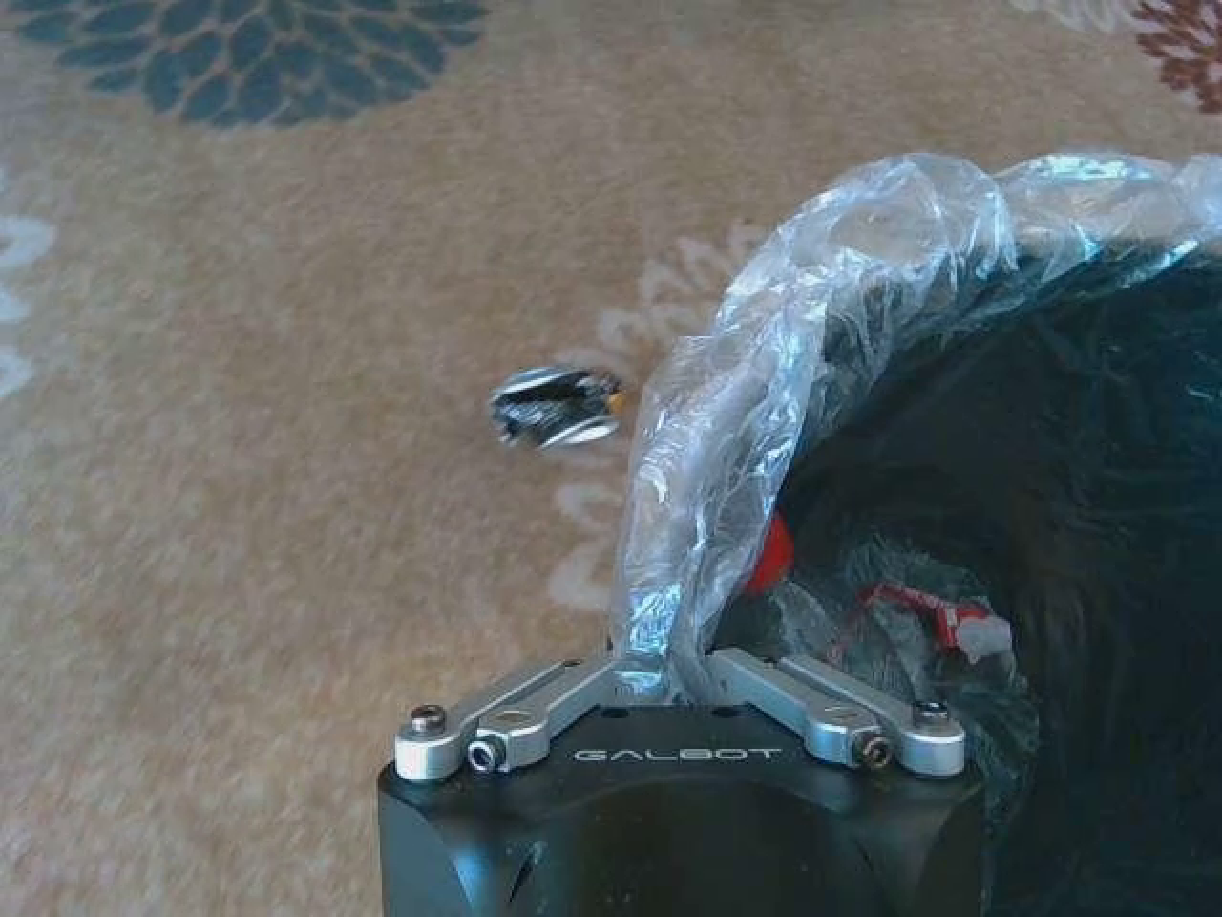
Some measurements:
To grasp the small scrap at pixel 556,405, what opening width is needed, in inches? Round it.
2 inches
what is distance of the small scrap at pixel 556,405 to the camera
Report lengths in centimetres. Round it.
44 centimetres
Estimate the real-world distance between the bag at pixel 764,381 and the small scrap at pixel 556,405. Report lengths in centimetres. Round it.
28 centimetres
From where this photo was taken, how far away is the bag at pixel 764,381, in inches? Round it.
7 inches
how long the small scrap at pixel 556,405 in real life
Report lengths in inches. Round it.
3 inches
